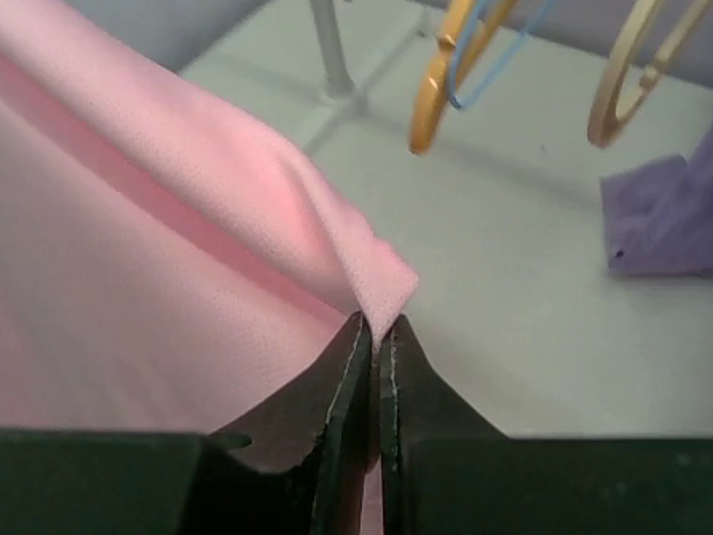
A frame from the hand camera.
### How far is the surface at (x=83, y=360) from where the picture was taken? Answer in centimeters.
22.2 cm

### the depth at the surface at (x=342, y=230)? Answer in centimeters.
14.4 cm

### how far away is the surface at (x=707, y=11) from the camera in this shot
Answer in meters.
0.622 m

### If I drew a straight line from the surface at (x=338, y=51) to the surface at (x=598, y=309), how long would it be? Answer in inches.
15.5 in

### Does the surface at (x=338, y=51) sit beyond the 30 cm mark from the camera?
yes

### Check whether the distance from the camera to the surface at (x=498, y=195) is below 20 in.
no

